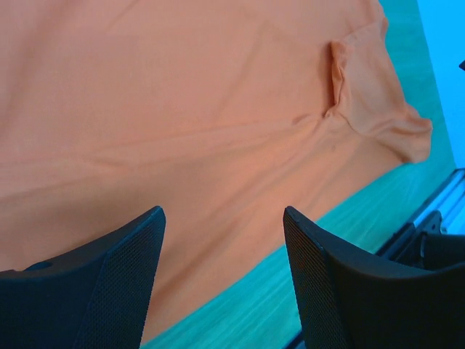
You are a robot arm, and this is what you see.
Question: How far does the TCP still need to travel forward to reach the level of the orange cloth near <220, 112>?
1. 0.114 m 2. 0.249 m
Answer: 1.

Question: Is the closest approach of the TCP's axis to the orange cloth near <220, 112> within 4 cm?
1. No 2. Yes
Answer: 2.

